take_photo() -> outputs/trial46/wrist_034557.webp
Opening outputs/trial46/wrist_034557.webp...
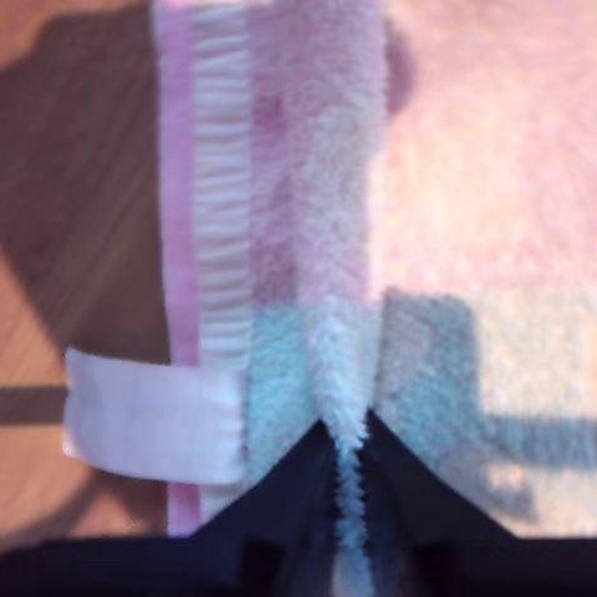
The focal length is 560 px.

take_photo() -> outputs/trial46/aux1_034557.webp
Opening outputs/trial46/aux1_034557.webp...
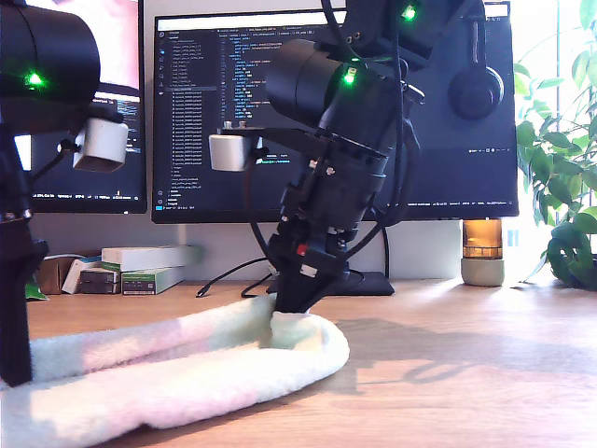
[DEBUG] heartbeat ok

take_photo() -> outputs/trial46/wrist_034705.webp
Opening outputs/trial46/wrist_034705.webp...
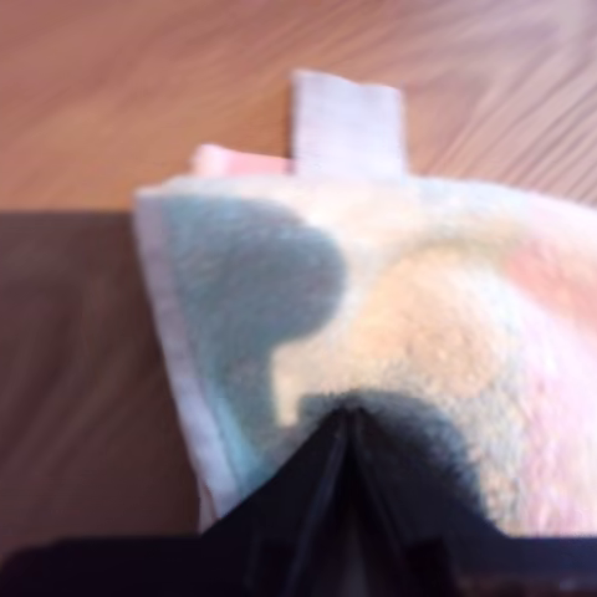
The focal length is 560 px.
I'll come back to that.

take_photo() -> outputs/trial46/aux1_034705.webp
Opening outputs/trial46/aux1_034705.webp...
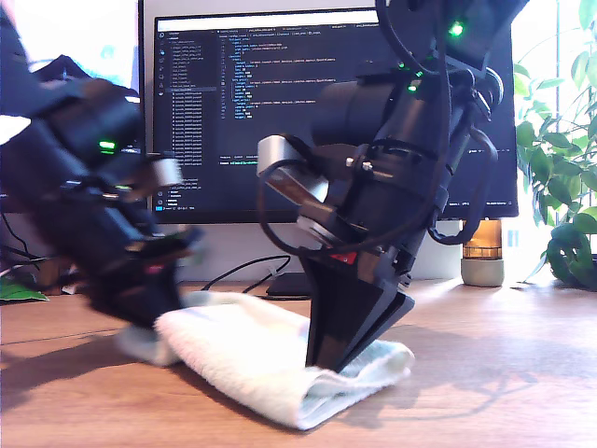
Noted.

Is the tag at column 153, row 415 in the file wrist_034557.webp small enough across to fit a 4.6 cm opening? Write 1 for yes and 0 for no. 1
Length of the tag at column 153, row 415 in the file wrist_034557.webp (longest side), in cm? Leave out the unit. 4.8
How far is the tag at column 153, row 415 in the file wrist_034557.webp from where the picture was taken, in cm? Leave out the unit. 14.9
